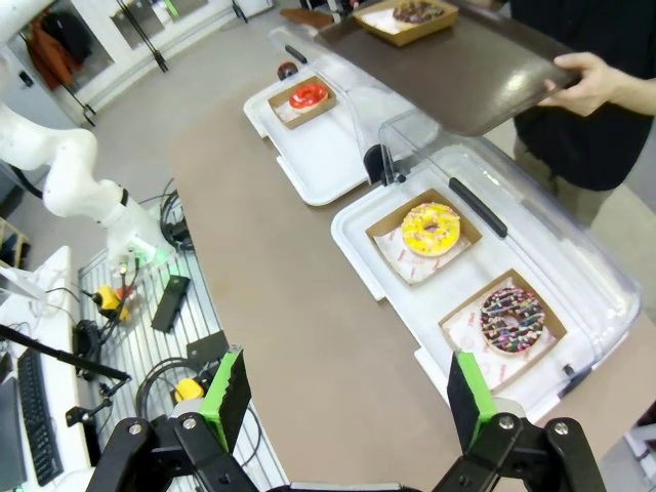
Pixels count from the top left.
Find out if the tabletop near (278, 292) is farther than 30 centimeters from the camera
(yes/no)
Yes.
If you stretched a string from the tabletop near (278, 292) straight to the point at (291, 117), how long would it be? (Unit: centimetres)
44.8
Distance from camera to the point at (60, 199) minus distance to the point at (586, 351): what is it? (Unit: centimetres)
23.6
